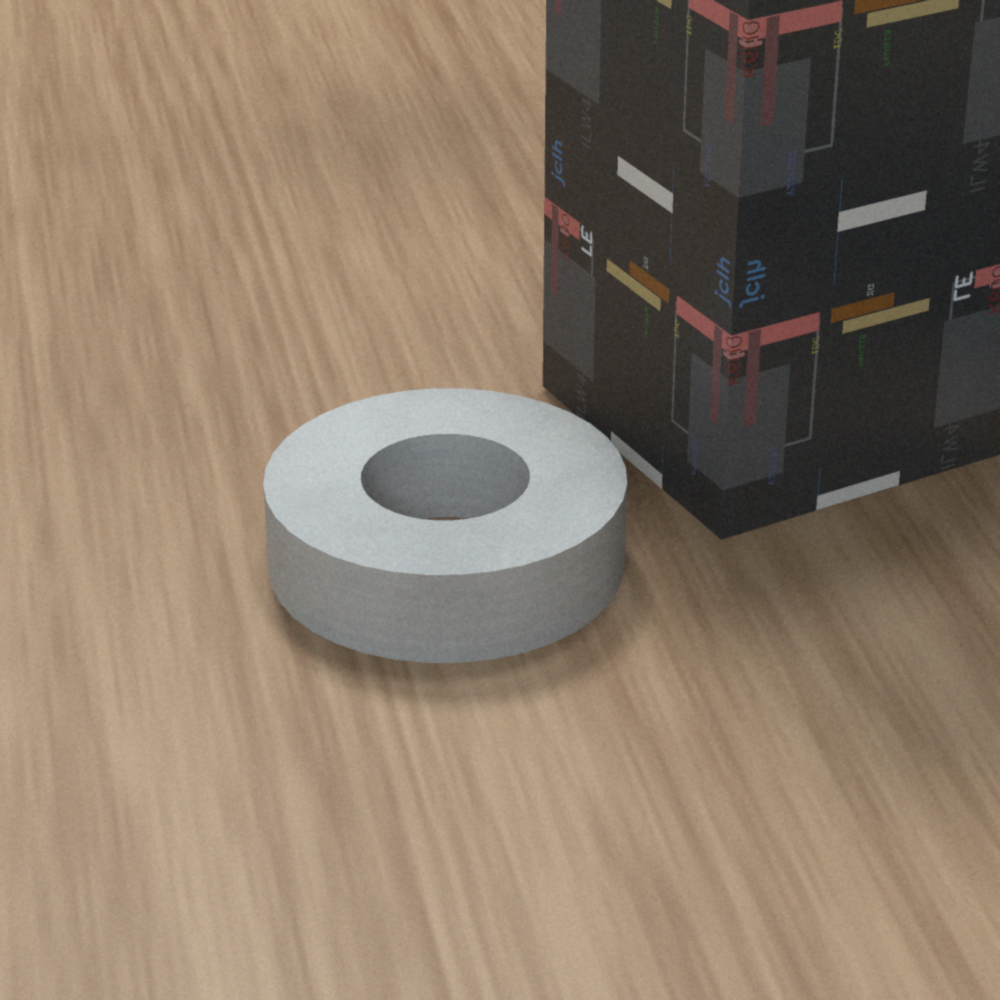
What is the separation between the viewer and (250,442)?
52.4 cm

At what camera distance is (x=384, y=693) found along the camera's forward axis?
448 millimetres

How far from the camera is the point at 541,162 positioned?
2.121 feet

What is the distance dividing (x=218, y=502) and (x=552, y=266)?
86 mm

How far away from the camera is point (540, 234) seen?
2.001ft

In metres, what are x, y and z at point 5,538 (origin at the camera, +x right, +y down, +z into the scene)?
(-0.097, 0.008, 0.493)

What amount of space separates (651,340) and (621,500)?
0.138ft

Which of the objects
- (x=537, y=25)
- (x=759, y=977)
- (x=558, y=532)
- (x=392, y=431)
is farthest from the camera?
(x=537, y=25)

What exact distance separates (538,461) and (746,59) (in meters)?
0.088

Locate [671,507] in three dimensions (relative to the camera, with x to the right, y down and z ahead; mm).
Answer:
(34, 1, 502)

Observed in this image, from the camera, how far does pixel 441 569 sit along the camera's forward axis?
0.448 meters

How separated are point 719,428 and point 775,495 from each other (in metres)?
0.021

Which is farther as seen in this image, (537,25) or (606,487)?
(537,25)

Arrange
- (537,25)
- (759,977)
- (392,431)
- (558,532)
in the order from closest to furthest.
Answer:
(759,977), (558,532), (392,431), (537,25)

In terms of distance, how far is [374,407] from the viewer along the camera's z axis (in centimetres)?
49.8

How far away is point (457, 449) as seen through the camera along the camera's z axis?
1.611 feet

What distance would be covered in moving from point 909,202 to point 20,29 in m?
0.342

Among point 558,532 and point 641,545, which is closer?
point 558,532

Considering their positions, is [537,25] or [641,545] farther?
[537,25]

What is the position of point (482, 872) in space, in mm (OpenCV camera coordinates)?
(-3, 60, 406)

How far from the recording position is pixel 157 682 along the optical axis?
0.451m

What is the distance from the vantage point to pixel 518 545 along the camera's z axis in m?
0.455
